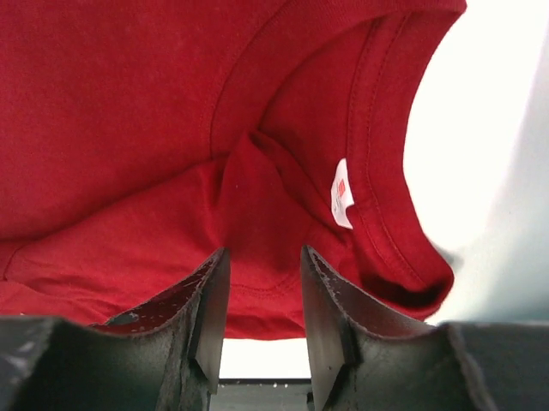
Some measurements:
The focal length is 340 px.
Camera-to-point (82, 108) range? I need it in centimeters. A rough figure will do. Just the number.

15

From where the camera sits, does point (340, 134) lie nearer than point (414, 261)?

yes

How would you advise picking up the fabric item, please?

Pinch a raised fold gently

How far off is the small white label at (342, 193) from point (340, 134)? I need it in centimeters. A rough figure will do. Just the number.

3

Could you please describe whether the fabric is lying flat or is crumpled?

The fabric is crumpled, with several folds and creases.

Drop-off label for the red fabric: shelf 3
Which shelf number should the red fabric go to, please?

Shelf 3

Judge whether point (403, 232) lies more than 40 centimeters away from the camera.

no

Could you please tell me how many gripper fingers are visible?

Two

